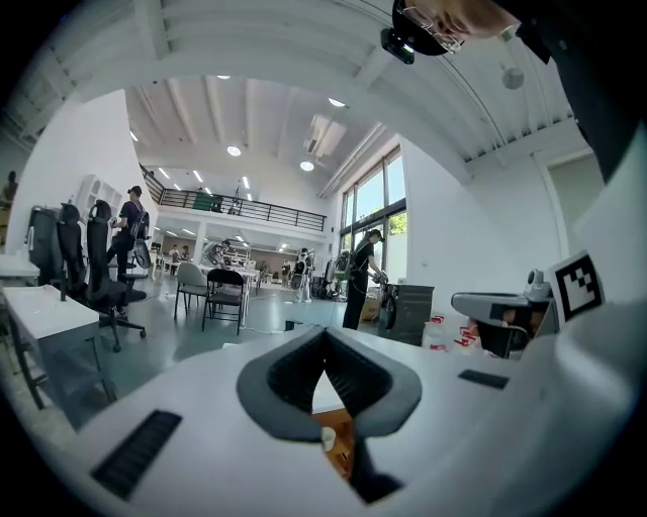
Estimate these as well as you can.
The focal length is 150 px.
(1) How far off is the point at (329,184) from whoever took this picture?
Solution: 592 cm.
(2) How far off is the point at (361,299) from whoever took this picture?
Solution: 197 cm.
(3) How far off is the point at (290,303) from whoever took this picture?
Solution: 384 cm.
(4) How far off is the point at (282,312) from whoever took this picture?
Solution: 289 cm.
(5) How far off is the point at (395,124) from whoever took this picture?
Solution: 109 cm.
